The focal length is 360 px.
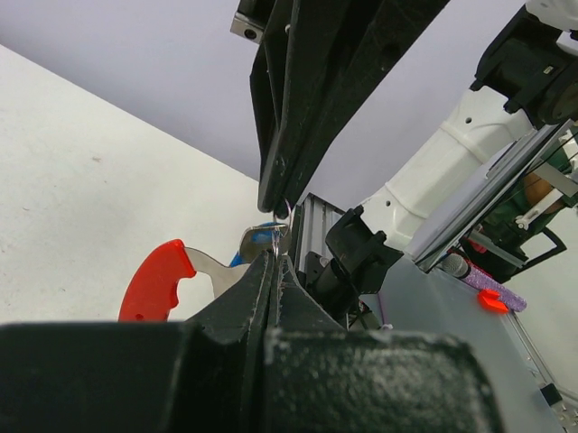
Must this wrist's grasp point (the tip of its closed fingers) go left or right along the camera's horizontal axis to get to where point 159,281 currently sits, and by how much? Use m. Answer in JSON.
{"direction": "left", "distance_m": 0.059}

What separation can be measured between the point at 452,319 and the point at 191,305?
51.9 centimetres

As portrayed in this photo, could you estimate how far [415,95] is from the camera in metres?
0.641

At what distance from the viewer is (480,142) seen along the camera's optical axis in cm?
36.1

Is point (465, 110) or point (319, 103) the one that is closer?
point (319, 103)

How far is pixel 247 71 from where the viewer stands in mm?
646

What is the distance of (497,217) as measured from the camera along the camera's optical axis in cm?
134.6

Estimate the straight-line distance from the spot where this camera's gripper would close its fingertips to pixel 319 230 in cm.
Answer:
54.0

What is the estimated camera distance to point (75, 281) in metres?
0.352

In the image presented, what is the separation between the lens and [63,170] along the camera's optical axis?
0.461 metres

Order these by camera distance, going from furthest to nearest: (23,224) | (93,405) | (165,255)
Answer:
(23,224), (165,255), (93,405)

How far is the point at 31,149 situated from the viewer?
0.461m

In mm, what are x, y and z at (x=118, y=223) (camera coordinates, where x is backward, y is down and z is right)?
(-440, 3, -210)

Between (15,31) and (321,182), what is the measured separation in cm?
64.3

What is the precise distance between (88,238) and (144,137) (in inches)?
10.90

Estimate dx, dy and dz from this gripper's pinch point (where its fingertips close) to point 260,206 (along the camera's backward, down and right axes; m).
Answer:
(-0.012, -0.024, -0.007)

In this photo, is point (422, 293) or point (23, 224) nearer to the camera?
point (23, 224)

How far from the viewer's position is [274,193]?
0.505 feet

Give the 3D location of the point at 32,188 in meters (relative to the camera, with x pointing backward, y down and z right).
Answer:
(-0.413, -0.037, -0.300)

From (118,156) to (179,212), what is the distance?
0.137m

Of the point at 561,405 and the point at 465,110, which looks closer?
the point at 465,110

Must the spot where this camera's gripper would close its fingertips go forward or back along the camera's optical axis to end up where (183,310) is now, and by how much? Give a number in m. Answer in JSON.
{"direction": "forward", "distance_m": 0.242}

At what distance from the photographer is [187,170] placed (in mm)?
608

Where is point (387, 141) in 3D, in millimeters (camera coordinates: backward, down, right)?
(-690, -155, 196)

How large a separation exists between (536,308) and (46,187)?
2269mm

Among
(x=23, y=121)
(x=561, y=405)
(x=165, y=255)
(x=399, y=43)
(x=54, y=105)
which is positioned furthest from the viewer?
(x=561, y=405)

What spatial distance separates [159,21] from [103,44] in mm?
120
